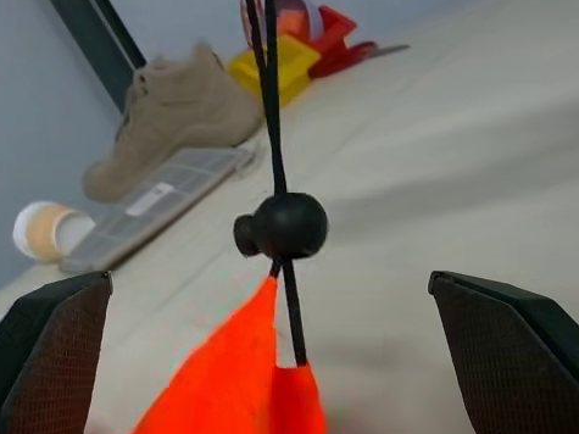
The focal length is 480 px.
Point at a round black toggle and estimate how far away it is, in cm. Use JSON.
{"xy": [289, 226], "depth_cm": 11.0}
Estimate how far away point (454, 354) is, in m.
0.095
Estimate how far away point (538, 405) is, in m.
0.069
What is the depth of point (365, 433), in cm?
14.7
